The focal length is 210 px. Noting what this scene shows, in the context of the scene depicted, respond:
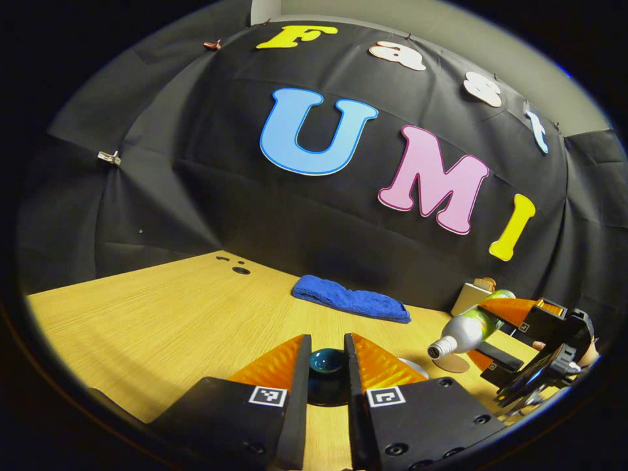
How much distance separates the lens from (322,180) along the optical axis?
64.3cm

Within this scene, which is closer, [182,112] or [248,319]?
[248,319]

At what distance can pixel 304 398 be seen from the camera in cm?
6.0

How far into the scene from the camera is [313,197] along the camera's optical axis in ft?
2.165

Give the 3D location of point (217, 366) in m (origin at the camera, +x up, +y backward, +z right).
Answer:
(-0.176, -0.189, -0.123)

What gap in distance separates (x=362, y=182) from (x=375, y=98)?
36.7 cm

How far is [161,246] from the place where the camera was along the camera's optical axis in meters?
0.625

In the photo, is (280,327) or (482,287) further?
(482,287)

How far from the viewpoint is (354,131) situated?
59.5cm

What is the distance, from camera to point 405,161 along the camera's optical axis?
60.6 centimetres

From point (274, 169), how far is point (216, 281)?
41.5 centimetres

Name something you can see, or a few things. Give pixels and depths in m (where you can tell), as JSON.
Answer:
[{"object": "teacup lid", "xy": [328, 362], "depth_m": 0.108}, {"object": "wooden table", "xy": [159, 314]}, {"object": "round brown coaster", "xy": [450, 364], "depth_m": 0.287}, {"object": "folded blue towel", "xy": [350, 299], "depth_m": 0.588}, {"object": "bottle", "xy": [466, 330]}]

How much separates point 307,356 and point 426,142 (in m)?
0.760

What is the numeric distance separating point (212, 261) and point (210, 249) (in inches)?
5.89

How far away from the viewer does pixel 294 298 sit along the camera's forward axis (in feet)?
1.739

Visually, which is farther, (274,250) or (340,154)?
(274,250)

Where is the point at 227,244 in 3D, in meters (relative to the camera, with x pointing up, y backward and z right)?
(-0.035, -0.740, -0.320)

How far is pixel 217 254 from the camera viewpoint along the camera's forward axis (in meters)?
0.718
